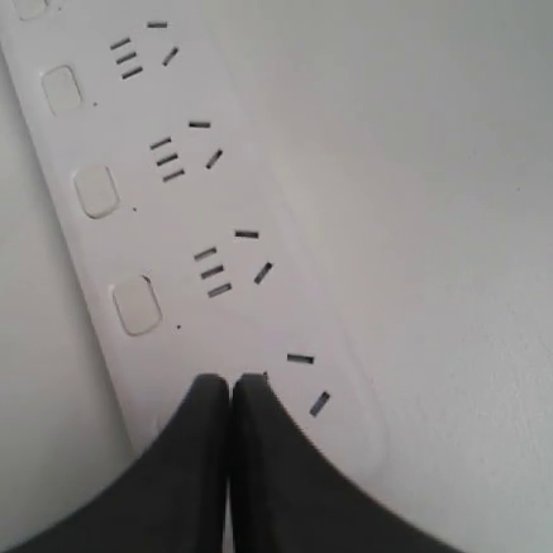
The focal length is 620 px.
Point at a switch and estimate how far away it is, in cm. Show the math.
Location: (134, 296)
Edge pixels: (128, 280), (146, 332)
Span in pixels = √((146 - 128)² + (332 - 280)²) = 55 px
Real span ≈ 1.8 cm
Depth = focal length × real span / span in pixels = 620 × 1.8 / 55 = 20.3 cm
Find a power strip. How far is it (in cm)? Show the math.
Location: (199, 284)
Edge pixels: (77, 271), (283, 203)
Span in pixels = √((283 - 77)² + (271 - 203)²) = 217 px
Real span ≈ 7.0 cm
Depth = focal length × real span / span in pixels = 620 × 7.0 / 217 = 20.0 cm
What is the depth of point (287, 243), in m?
0.192
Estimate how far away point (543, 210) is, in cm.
20.9
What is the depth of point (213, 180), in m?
0.202
